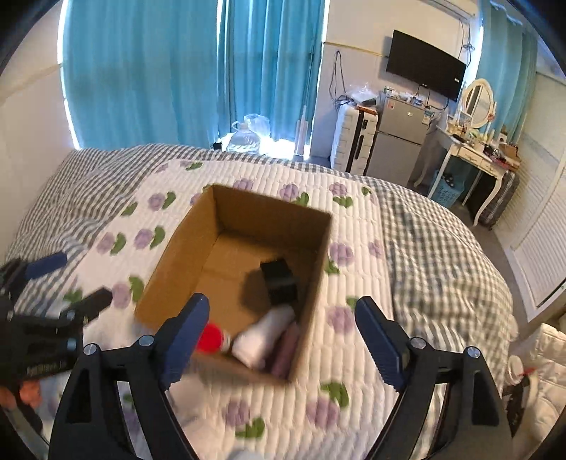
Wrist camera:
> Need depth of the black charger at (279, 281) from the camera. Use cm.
27.7
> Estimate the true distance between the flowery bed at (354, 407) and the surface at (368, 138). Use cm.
180.8
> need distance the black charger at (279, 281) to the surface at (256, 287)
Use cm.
5.7
